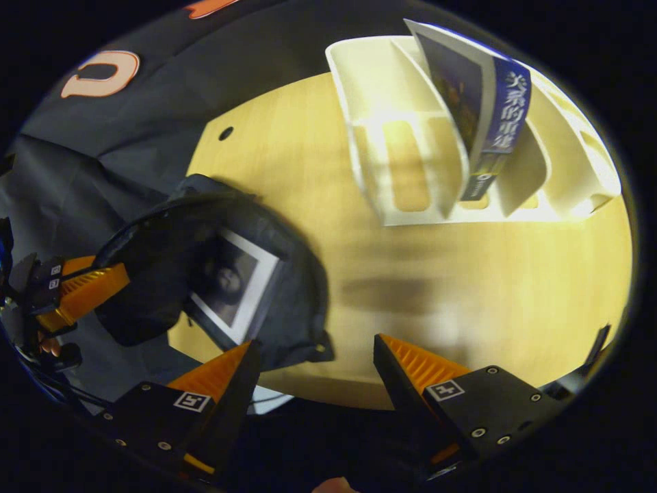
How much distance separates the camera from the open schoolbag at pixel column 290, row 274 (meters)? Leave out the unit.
0.285
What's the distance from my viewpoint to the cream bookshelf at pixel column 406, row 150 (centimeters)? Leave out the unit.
27.9
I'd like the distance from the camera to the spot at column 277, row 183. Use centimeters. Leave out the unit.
36.4
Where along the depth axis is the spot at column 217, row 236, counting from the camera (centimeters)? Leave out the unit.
32.9
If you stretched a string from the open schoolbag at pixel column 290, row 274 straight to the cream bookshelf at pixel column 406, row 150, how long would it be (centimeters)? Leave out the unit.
25.8
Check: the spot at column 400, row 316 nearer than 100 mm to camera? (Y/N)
N.
